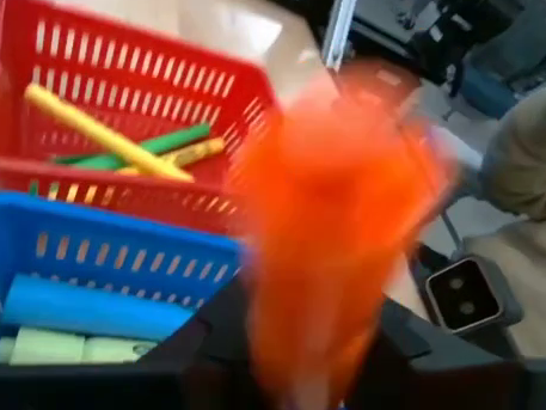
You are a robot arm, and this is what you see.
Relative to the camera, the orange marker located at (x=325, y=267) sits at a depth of 6 centimetres.
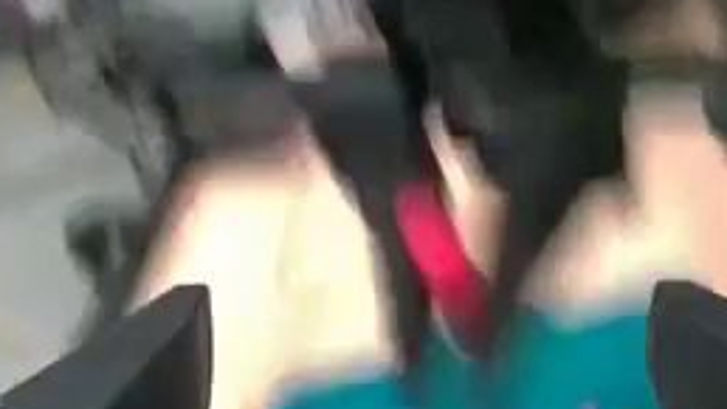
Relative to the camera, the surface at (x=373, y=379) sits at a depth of 38 centimetres.
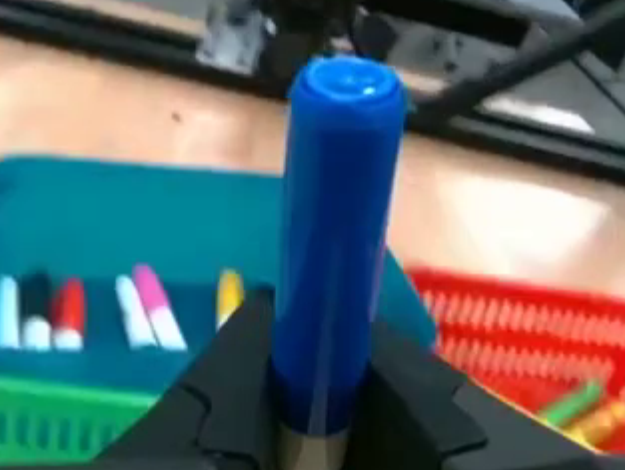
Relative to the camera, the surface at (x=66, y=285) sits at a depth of 31 centimetres.
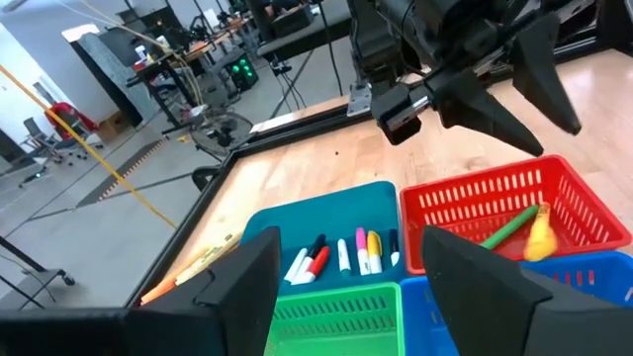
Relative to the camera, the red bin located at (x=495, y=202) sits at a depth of 33 centimetres.
